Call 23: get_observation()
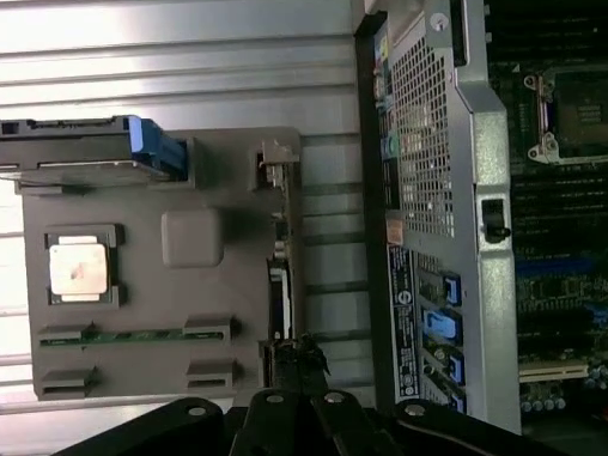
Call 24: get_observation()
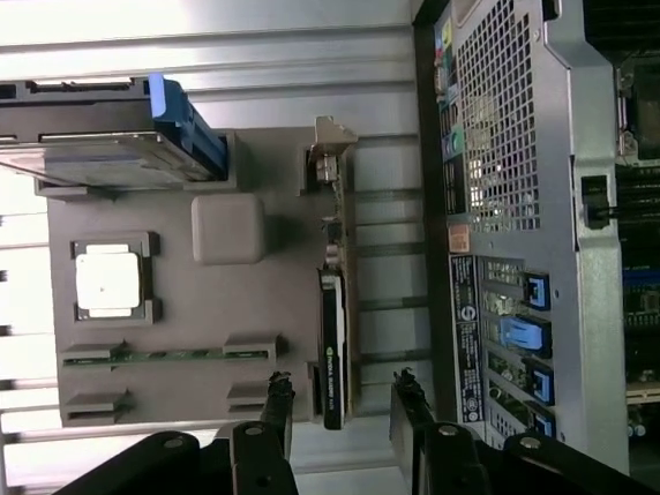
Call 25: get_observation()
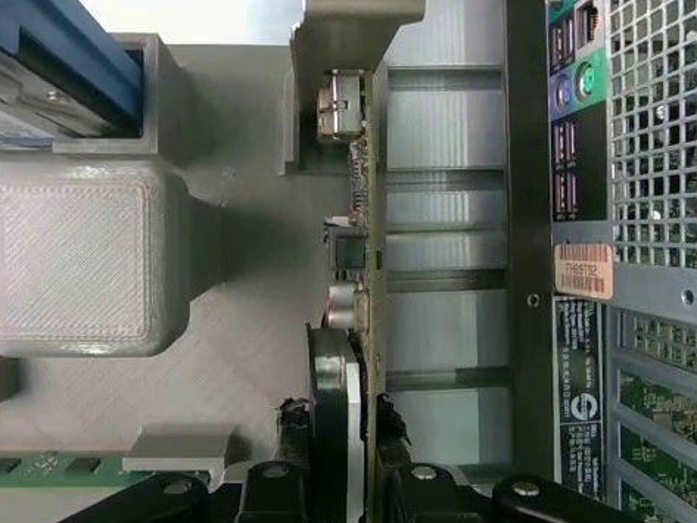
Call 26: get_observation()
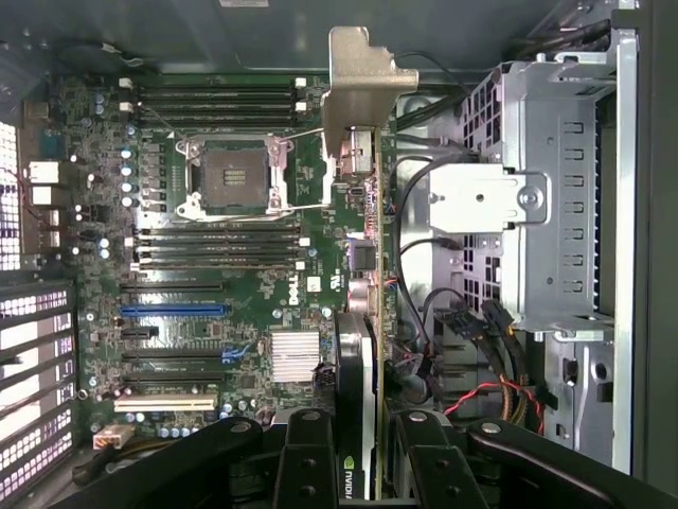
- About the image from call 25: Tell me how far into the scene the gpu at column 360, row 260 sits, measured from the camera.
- 14.9cm.
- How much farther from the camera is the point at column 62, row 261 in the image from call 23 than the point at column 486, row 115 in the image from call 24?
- 9.7cm.
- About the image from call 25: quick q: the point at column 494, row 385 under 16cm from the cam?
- Nope.
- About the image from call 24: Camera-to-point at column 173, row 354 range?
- 30.8cm.
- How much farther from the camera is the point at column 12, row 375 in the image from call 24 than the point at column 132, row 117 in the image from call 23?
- 11.9cm.
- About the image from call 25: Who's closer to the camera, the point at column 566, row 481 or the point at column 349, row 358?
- The point at column 349, row 358.
